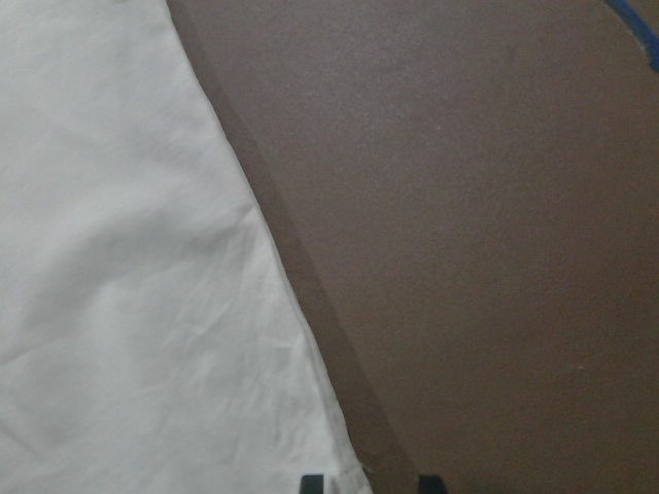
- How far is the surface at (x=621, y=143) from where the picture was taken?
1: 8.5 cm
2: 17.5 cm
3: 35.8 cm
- 2
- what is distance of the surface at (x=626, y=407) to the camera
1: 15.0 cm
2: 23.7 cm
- 1
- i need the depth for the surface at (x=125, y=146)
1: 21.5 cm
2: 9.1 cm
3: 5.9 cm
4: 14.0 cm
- 1
